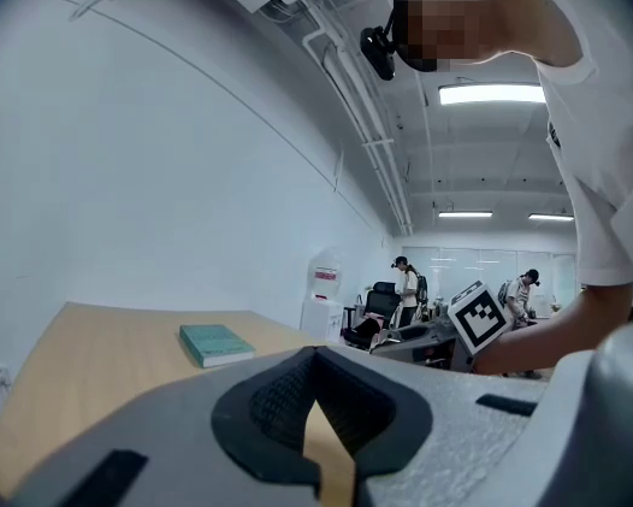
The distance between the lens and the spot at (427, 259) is 460.7cm.
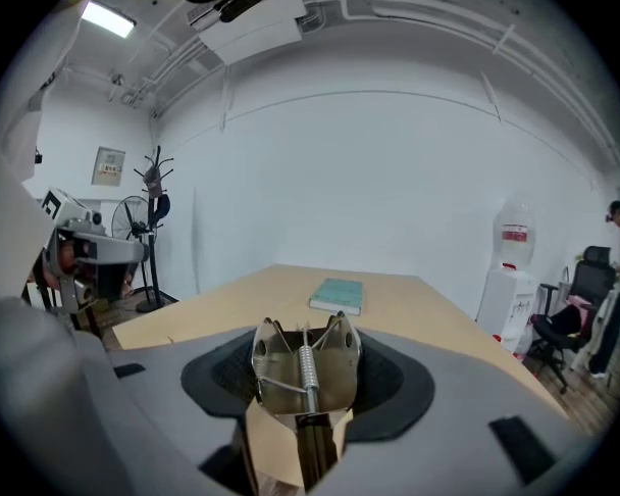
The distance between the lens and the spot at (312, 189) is 105.0cm.
